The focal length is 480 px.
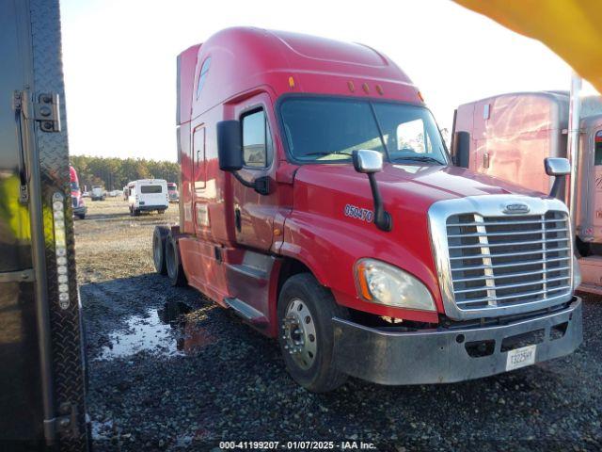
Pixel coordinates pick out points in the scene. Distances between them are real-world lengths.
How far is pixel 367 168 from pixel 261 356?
2.40 m

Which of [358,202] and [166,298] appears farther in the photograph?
[166,298]

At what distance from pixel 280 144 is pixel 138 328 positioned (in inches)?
120

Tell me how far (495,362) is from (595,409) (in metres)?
1.08

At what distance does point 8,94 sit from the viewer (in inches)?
85.5

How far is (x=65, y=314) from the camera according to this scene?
2.34 metres

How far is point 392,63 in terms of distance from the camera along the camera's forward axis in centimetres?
554

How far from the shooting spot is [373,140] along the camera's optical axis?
15.2ft

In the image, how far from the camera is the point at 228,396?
12.9 ft

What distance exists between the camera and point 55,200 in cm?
227

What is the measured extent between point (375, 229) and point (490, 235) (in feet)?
2.62

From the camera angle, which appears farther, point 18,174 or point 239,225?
point 239,225

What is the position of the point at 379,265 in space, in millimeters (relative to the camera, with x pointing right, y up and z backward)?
(547, -272, -3336)

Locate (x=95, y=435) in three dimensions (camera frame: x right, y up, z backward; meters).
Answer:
(-1.44, -1.47, -3.37)

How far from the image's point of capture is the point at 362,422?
3529 mm

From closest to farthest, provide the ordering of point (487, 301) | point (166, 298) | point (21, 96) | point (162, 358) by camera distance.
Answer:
point (21, 96) → point (487, 301) → point (162, 358) → point (166, 298)

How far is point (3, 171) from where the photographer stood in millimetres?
2174

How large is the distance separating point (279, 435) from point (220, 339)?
2.18 m

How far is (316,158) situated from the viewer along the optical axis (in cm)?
444

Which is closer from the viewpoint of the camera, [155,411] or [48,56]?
[48,56]

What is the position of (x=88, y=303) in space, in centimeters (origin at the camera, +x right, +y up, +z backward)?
(-315, -115, -712)

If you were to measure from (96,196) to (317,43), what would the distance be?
68565mm

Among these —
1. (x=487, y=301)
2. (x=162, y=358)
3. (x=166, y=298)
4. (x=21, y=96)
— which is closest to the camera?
(x=21, y=96)
